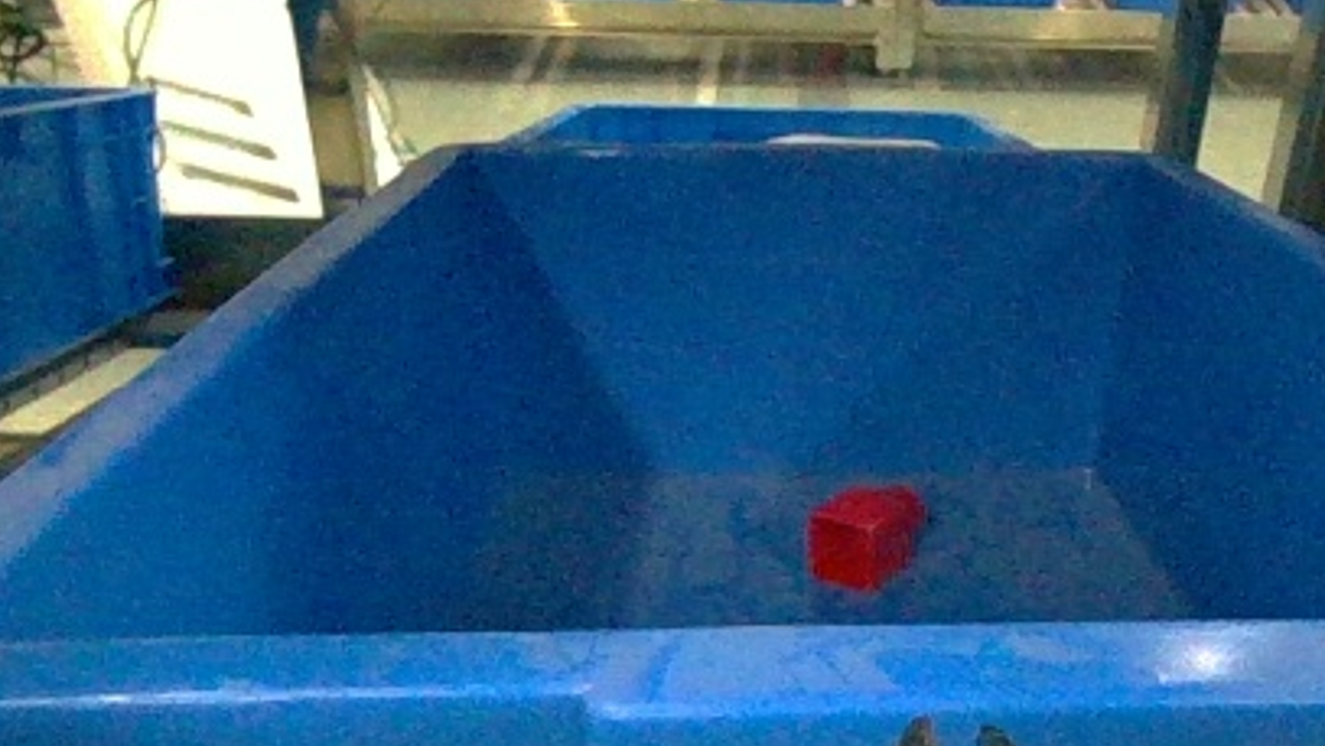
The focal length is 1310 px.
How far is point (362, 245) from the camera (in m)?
0.442
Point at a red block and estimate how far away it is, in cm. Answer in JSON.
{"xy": [864, 532], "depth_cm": 56.0}
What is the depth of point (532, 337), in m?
0.648
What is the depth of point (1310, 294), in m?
0.454
